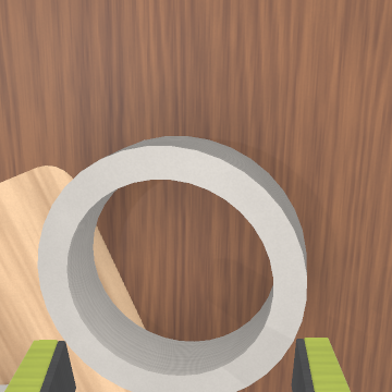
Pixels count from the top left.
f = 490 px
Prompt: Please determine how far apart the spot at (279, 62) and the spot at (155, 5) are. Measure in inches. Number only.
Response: 1.9

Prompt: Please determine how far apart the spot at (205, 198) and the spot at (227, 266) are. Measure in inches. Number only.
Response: 1.1

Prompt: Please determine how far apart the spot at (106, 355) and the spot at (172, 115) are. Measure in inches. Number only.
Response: 3.7

